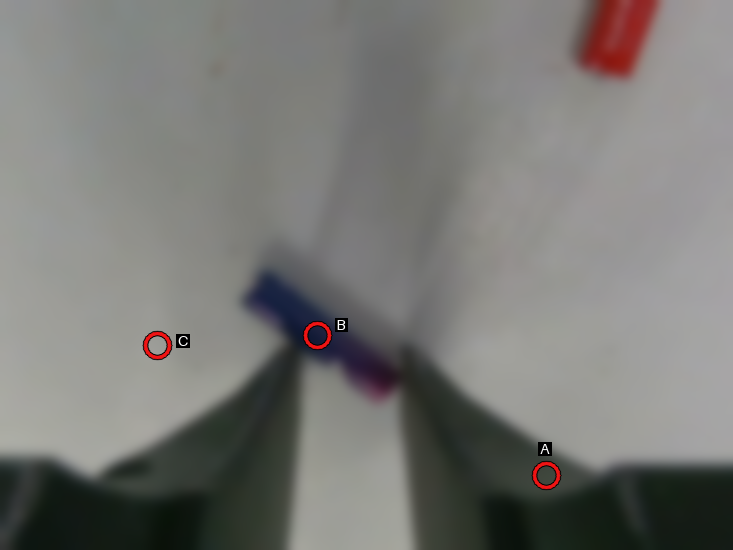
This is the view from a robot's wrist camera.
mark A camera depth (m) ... 0.07
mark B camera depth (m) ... 0.14
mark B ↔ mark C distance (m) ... 0.04
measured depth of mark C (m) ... 0.15
